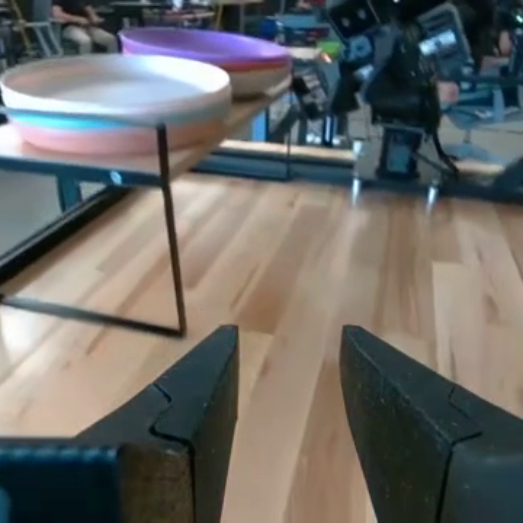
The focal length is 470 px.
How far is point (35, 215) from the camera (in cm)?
272.4
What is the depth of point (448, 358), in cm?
37.6
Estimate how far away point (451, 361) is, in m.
0.38
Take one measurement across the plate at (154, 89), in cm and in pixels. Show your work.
True size ≈ 16.7 cm
Edges: (6, 104), (230, 104)
Apparent size = 230 - 6 = 224 px
